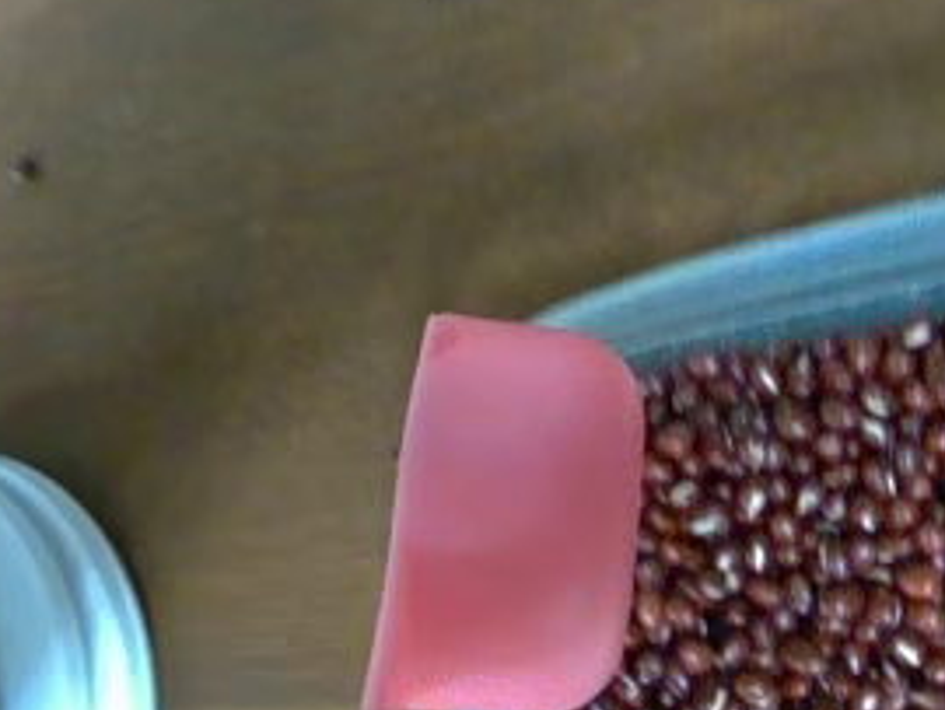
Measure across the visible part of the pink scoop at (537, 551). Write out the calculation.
Actual size: about 2.5 cm
Opposite edges: (392, 530), (631, 566)
Size in the image = sqrt((631 - 392)^2 + (566 - 530)^2) = 242 px
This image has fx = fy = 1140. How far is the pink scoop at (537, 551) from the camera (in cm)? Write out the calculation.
Distance from the camera = focal length * actual size / size in the image = 1140 * 2.5 / 242 = 11.8 cm
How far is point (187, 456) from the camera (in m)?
0.341
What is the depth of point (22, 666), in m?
0.313
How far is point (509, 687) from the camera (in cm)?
11.1
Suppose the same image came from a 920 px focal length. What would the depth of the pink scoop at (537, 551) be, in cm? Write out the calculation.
Distance from the camera = focal length * actual size / size in the image = 920 * 2.5 / 242 = 9.5 cm
